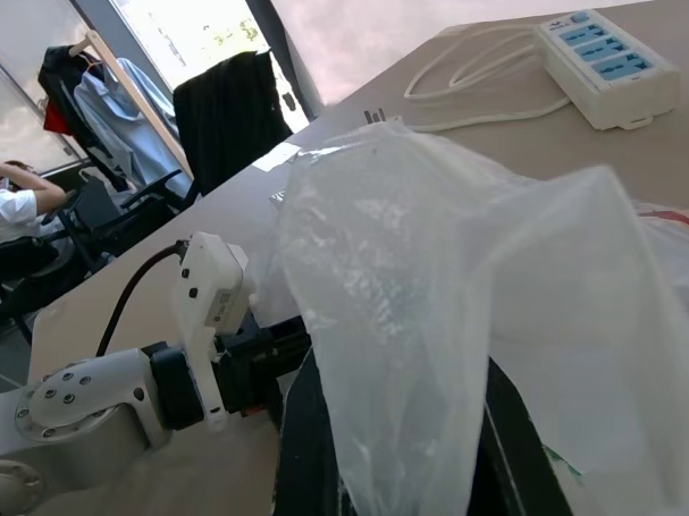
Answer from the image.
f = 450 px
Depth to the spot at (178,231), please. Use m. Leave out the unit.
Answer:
0.628
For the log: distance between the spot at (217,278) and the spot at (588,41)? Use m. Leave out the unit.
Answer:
0.396
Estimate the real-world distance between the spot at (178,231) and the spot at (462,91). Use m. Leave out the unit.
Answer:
0.422
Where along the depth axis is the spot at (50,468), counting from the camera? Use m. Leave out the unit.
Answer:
0.220
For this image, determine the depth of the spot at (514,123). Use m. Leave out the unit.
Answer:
0.446
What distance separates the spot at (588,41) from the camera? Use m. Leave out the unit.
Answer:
0.404
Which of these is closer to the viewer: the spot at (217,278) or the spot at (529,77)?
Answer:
spot at (217,278)
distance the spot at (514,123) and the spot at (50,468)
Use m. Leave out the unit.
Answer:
0.458
